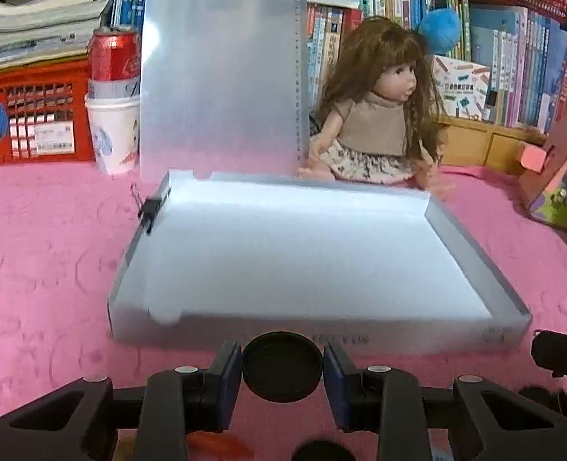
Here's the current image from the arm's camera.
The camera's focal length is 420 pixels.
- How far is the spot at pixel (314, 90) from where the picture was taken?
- Maybe 57.1 centimetres.
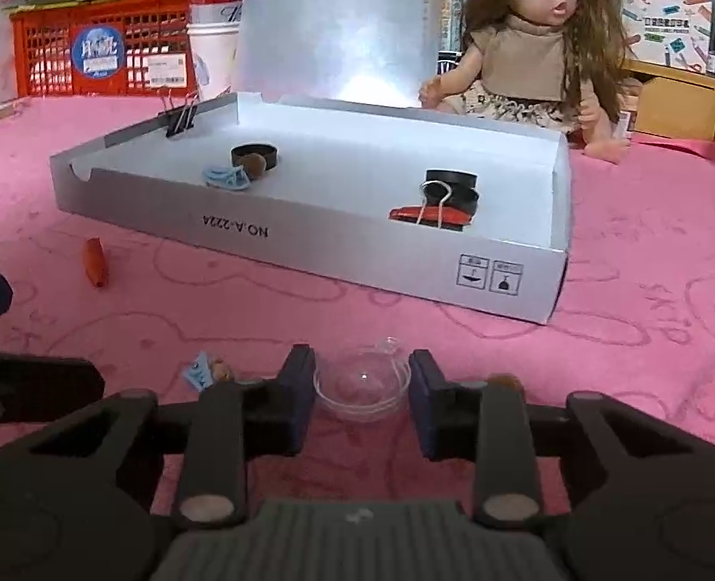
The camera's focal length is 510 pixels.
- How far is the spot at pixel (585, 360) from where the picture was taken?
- Maybe 19.7 centimetres.
